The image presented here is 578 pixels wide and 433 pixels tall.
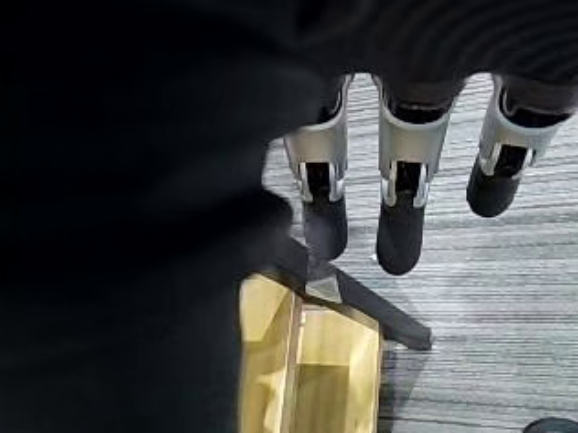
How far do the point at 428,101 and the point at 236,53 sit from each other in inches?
2.84

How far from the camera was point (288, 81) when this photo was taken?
5.6cm

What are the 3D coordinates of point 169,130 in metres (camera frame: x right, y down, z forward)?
(-0.010, -0.007, 0.048)

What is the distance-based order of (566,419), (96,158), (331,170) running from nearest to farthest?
(96,158) < (331,170) < (566,419)

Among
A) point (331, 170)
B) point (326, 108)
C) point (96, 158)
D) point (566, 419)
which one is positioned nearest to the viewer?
point (96, 158)

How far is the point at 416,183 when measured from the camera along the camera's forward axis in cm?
15.6

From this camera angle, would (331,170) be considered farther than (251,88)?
Yes

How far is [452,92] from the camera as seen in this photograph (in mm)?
116

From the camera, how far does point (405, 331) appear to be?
0.500 metres

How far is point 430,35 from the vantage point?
0.075 meters

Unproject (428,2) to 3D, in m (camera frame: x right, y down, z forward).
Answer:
(0.017, -0.026, 0.069)

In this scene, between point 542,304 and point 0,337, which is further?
point 542,304

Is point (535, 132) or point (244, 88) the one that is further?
point (535, 132)

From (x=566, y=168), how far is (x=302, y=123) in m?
0.556

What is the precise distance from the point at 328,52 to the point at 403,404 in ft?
1.731

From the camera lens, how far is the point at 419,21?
0.072 meters

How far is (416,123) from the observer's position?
5.02 inches

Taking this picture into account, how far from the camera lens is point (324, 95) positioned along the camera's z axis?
71mm

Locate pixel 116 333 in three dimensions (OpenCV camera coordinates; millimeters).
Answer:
(-15, 10, 49)

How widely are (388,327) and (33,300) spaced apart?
454 mm

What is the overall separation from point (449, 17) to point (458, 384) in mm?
507

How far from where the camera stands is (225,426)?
5.8cm

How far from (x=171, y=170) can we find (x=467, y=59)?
0.171 ft
